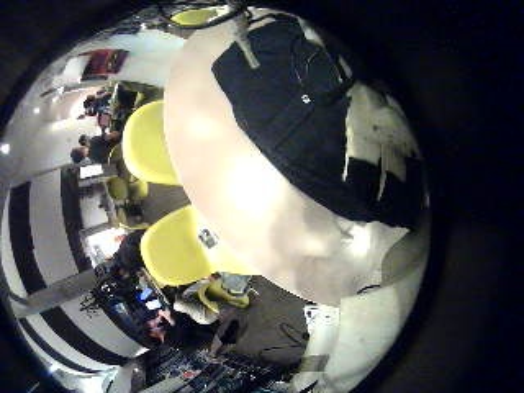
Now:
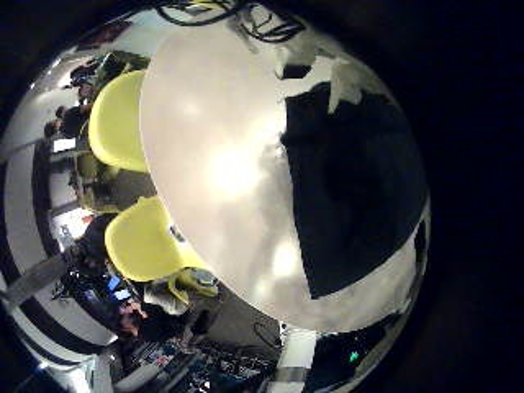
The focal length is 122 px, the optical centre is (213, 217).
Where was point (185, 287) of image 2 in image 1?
[215, 298]
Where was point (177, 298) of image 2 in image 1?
[207, 308]
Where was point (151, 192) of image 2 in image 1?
[181, 205]
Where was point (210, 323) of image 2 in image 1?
[239, 334]
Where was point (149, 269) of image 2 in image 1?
[181, 273]
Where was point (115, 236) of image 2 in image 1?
[150, 243]
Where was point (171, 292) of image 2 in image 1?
[201, 301]
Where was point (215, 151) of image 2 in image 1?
[225, 153]
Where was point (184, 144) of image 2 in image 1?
[204, 154]
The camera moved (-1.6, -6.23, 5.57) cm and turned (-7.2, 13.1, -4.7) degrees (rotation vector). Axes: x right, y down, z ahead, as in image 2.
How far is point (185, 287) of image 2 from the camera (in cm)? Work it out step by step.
Match in image 1: (215, 298)
Lens distortion: too large to triangulate
Estimated depth ≈ 135.9 cm
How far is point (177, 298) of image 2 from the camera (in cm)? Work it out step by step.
Match in image 1: (207, 308)
Lens distortion: too large to triangulate
Estimated depth ≈ 105.5 cm
